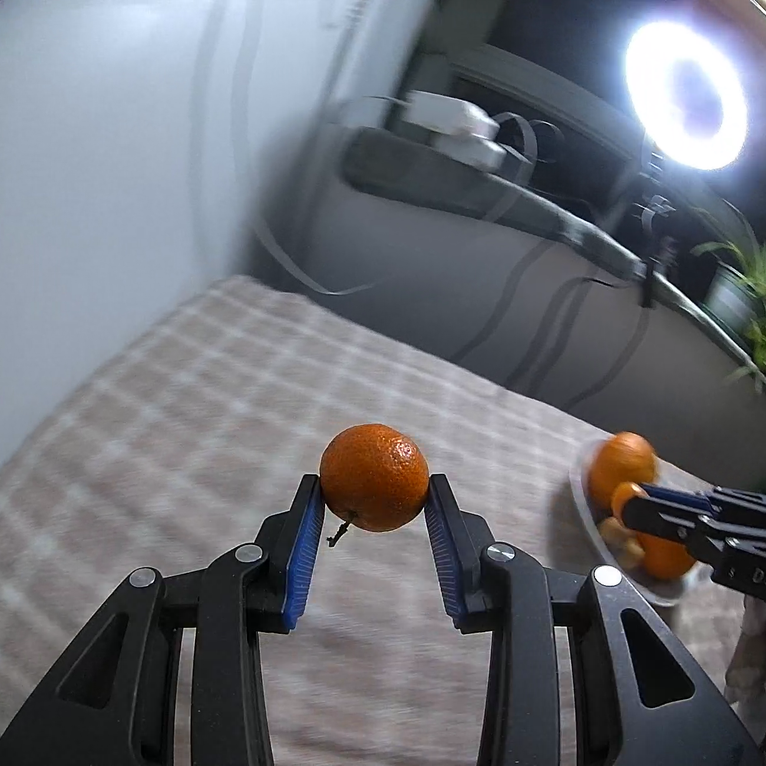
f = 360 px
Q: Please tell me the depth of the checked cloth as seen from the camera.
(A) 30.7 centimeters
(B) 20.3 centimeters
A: B
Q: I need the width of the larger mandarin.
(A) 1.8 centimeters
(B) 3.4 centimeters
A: B
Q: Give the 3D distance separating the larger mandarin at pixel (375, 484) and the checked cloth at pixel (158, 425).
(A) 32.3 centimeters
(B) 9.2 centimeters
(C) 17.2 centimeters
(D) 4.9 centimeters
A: C
